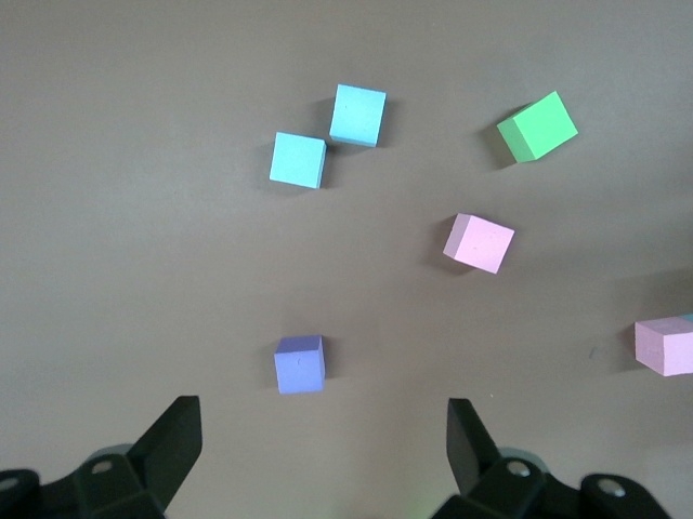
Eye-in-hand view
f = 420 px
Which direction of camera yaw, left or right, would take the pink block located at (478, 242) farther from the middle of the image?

left

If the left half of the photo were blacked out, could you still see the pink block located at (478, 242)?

yes

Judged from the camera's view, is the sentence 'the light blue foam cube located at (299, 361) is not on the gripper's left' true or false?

false

